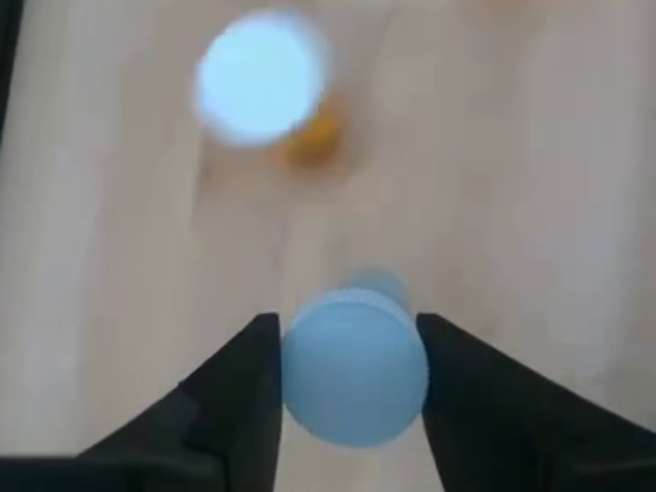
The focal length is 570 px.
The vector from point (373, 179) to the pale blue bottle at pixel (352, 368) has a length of 17 centimeters.
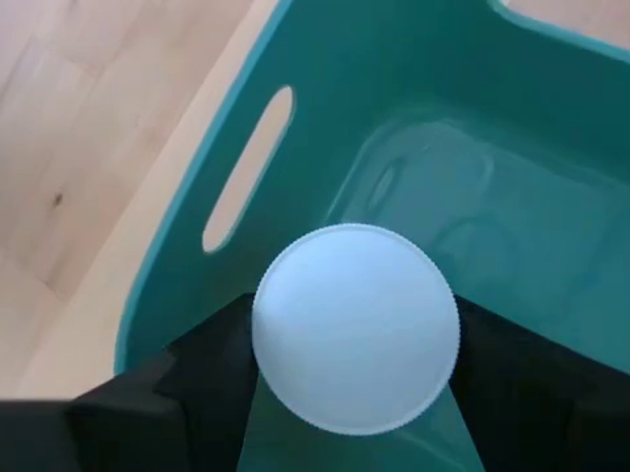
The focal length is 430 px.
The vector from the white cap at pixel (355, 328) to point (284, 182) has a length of 5 centimeters.
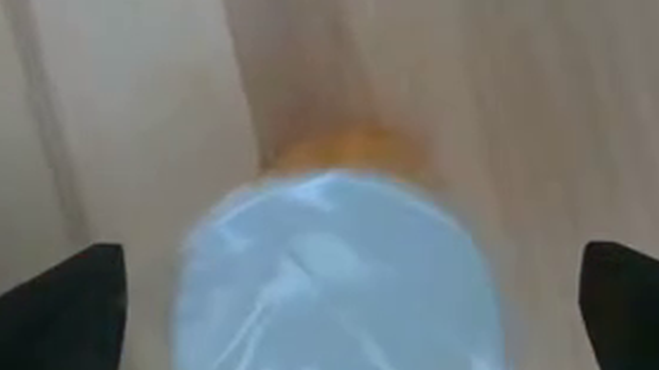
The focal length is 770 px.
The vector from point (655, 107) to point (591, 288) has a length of 6 centimeters.
